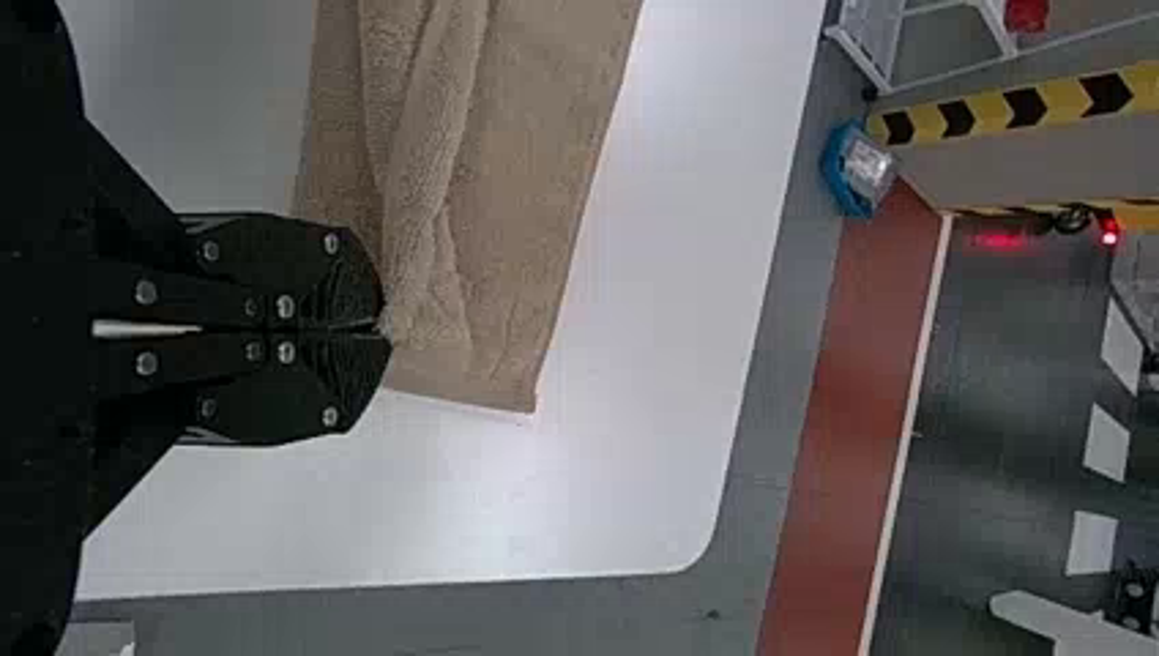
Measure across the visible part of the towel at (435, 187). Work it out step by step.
True size ≈ 15.7 cm
Edge pixels: (300, 171), (582, 206)
Size in pixels = √((582 − 300)² + (206 − 171)²) = 284 px
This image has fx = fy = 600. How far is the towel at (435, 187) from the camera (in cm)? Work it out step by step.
Distance from the camera = focal length × true size ÷ size in pixels = 600 × 15.7 ÷ 284 = 33.2 cm
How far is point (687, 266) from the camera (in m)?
0.445
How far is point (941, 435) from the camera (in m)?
2.932
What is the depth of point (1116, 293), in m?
5.175
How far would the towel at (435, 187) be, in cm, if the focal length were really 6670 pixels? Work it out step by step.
Distance from the camera = focal length × true size ÷ size in pixels = 6670 × 15.7 ÷ 284 = 368.7 cm
